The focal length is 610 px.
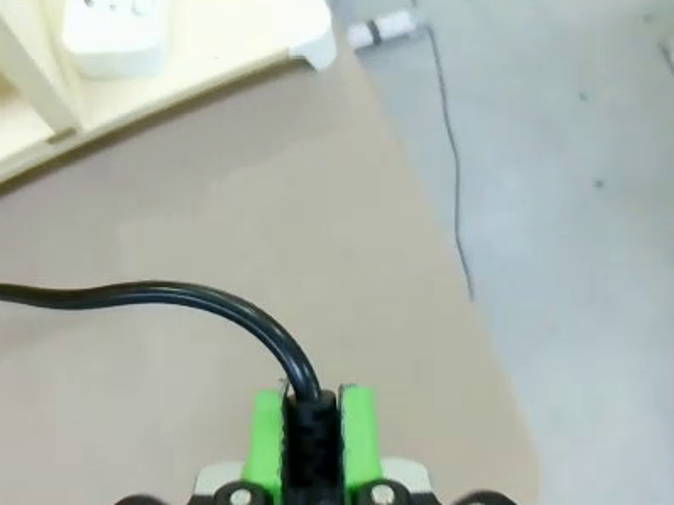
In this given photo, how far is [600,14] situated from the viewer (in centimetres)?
160.3

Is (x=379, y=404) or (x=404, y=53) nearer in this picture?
(x=379, y=404)

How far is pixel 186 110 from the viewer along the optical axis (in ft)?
1.526

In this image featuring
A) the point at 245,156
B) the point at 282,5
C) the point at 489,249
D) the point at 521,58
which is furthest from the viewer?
the point at 521,58

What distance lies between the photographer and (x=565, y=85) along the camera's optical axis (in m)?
1.541

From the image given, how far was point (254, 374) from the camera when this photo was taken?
1.441ft

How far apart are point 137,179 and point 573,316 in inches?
48.97

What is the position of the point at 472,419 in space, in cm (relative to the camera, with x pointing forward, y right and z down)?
(45.2, 10.5, 12.8)

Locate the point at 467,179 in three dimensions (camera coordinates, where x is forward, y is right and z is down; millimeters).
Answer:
(1461, 316, -176)

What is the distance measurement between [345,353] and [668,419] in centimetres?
134.8

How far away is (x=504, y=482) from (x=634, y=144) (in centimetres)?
137.6

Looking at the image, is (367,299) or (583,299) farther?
(583,299)

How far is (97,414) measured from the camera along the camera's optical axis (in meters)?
0.419

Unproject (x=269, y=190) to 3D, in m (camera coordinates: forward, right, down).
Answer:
(0.463, -0.051, -0.048)

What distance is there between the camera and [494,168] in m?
1.474

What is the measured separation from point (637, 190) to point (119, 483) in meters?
1.509

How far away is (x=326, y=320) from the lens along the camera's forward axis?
45.2 centimetres

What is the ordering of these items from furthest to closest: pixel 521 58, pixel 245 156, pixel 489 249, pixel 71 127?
pixel 521 58
pixel 489 249
pixel 245 156
pixel 71 127

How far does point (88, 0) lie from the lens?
1.284 feet

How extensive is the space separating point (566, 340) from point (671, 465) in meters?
0.478

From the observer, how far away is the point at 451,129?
1480mm

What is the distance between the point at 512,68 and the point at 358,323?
50.51 inches

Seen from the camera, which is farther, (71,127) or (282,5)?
(282,5)
